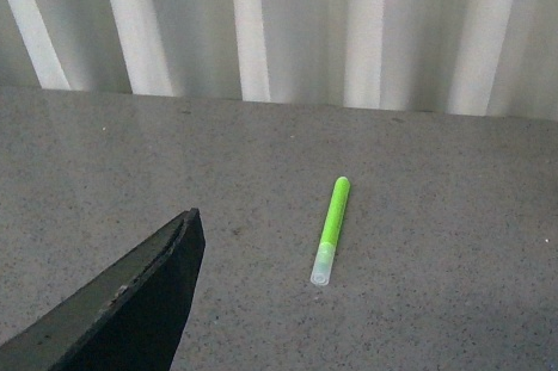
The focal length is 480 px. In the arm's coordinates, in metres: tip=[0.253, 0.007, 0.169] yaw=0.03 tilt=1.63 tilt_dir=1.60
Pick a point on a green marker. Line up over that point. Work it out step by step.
Green marker: at (325, 255)
Going straight down, the gripper lands: below the picture
Gap right in the picture ≈ -0.021 m
Gap up in the picture ≈ 0.242 m
Picture right, in the arm's axes = (cos(yaw), sin(yaw)) = (cos(0.03), sin(0.03)) = (1.000, 0.030)
Picture up, in the arm's axes = (-sin(yaw), cos(yaw)) = (-0.030, 1.000)
Move = gap right × picture right + gap up × picture up = -0.021 × (1.000, 0.030) + 0.242 × (-0.030, 1.000) = (-0.028, 0.241) m
New position = tip + move = (0.253, 0.007) + (-0.028, 0.241) = (0.225, 0.248) m
Distance to move = √((-0.028)² + 0.241²) = 0.243 m
Lined up before the move (within 0.02 m)? 0.243 ≥ 0.02, so no
